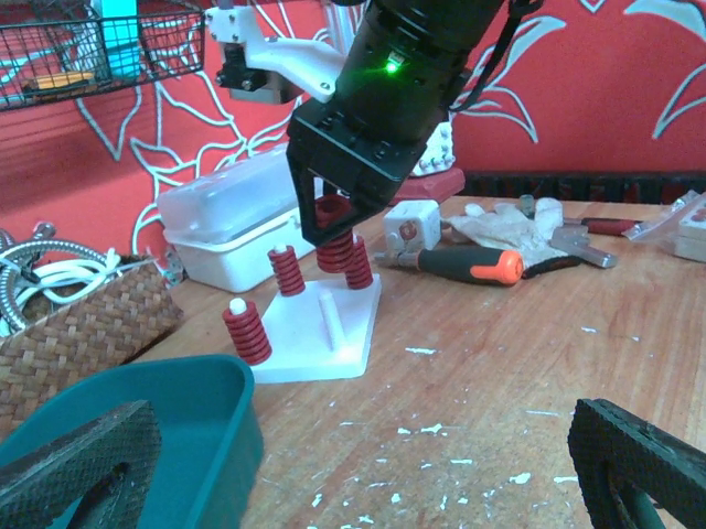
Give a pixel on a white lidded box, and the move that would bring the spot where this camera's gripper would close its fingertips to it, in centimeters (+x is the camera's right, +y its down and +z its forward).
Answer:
(226, 226), offset (-16.2, -8.6, 42.3)

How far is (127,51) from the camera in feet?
1.495

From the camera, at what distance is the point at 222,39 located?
0.753 feet

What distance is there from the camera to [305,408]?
1.121 ft

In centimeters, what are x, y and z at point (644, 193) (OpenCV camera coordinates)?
(40.6, -10.9, 60.7)

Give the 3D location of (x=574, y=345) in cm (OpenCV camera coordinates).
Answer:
(17.1, 6.1, 34.3)

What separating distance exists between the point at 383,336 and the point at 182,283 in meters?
0.358

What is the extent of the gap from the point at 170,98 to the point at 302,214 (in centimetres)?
47.6

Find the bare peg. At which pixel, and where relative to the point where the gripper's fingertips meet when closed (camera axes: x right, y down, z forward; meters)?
[329,320], offset (-0.027, 0.009, 0.268)

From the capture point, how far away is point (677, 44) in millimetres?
532

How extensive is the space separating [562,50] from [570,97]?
0.068 metres

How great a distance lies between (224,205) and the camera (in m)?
0.515

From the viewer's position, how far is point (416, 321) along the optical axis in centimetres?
42.0

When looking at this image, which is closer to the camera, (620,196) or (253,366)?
(253,366)

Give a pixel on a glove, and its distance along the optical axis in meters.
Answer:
(513, 226), 0.533 meters

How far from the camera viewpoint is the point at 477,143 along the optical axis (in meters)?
0.765

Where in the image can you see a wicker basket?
(77, 314)

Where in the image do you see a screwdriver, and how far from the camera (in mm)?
(463, 263), 453 mm

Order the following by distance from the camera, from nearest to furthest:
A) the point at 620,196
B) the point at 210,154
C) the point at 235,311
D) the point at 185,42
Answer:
the point at 235,311, the point at 185,42, the point at 620,196, the point at 210,154

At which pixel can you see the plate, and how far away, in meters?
[321,351], 0.382 meters

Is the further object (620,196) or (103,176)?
(620,196)

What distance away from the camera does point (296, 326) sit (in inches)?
16.86

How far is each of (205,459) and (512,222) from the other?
1.428ft
